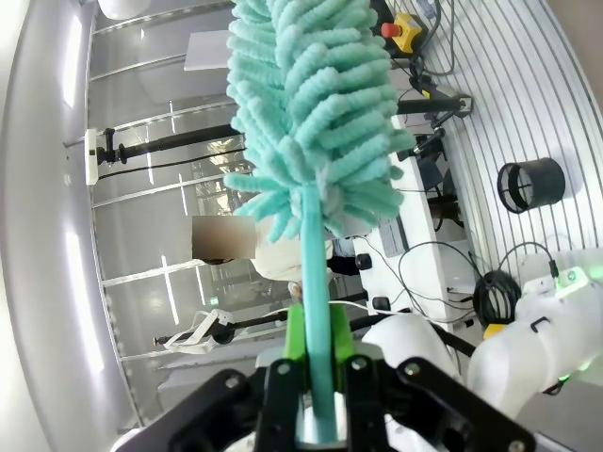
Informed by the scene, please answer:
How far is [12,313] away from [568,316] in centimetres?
224.2

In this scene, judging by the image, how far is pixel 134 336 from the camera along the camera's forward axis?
2.36 metres

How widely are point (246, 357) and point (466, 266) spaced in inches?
81.88

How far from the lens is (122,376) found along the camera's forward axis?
2.45m

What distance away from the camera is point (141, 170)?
250.6cm

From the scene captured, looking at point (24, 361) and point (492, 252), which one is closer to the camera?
point (492, 252)

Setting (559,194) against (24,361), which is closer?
(559,194)

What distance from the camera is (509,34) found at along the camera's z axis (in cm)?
43.8

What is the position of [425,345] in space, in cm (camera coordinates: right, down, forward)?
(13.1, 11.8, 32.8)

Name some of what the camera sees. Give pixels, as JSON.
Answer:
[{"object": "teal duster", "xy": [320, 113]}]

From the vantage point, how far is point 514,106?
490 millimetres

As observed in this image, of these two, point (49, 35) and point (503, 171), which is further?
point (49, 35)

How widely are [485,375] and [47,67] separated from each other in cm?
307.4

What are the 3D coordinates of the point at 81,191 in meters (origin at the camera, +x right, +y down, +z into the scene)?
(-1.869, -0.352, 2.441)

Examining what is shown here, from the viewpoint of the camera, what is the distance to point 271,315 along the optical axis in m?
1.16

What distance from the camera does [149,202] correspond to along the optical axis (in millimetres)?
2497

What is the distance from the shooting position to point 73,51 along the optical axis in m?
2.31

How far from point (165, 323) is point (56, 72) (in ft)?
7.46
